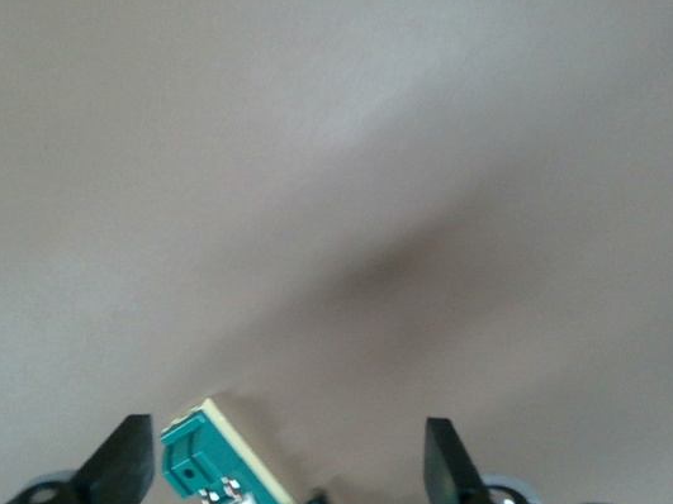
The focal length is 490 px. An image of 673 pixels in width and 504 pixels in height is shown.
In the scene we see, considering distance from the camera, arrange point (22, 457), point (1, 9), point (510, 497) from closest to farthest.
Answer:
point (510, 497)
point (1, 9)
point (22, 457)

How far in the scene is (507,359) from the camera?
35.7cm

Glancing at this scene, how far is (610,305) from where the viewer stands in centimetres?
33.9

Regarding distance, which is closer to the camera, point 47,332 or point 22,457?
point 47,332

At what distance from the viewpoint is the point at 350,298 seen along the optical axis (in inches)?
14.11

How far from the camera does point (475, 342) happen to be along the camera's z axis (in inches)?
14.03

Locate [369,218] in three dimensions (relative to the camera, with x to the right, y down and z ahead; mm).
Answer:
(23, -23, 343)

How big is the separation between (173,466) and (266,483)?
0.079 meters

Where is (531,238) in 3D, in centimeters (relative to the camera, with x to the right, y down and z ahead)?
(13.2, -0.9, 33.4)

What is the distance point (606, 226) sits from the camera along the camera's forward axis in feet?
1.070

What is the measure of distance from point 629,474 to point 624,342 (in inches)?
4.24

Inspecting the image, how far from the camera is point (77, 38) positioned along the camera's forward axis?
33.4 cm

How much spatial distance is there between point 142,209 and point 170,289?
0.064 m

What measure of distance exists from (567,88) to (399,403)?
9.76 inches

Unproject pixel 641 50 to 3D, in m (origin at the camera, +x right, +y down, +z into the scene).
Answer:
(0.185, -0.123, 0.299)

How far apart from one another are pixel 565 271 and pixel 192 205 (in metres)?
0.266

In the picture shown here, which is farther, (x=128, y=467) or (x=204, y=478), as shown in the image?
(x=204, y=478)

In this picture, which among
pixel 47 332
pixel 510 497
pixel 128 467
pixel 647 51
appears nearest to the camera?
pixel 510 497

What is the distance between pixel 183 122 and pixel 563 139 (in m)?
0.255

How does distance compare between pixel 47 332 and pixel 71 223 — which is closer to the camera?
pixel 71 223

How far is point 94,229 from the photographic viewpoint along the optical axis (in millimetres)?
368

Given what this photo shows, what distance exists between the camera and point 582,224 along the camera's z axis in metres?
0.328

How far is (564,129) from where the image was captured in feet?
1.032
